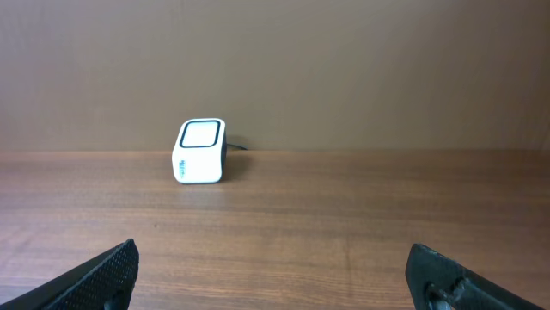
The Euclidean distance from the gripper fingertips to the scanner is 433 millimetres.
